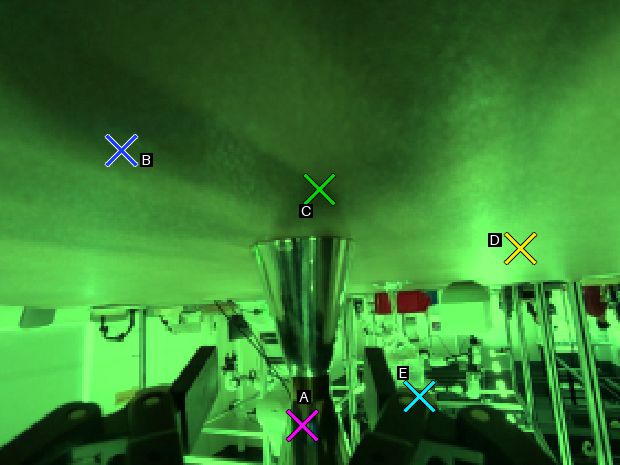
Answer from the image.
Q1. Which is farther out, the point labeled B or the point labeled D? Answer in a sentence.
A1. In terms of distance to the camera, between the point labeled B and the point labeled D the larger belongs to the point labeled D.

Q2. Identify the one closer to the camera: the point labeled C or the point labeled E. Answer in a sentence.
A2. Between the point labeled C and the point labeled E, the one more in the foreground is the point labeled C.

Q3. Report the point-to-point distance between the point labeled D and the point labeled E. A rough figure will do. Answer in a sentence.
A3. From the point labeled D to the point labeled E it is 14 cm.

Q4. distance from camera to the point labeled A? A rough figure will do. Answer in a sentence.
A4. Along the camera's viewing axis, the point labeled A is 13 cm out.

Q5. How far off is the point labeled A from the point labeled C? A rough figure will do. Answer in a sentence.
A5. The point labeled A lies at a distance from the point labeled C of about 9 cm.

